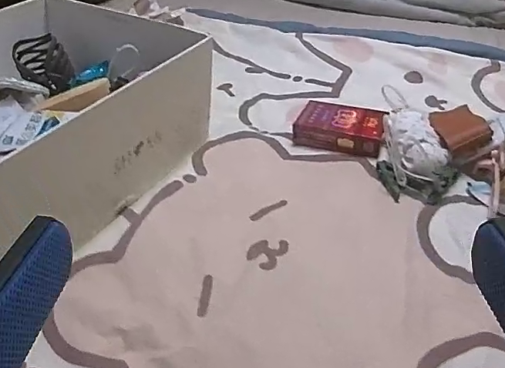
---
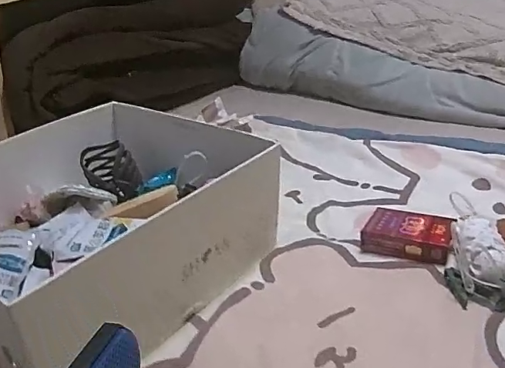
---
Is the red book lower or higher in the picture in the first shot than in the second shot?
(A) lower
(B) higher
(B)
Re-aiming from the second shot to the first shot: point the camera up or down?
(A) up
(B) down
(B)
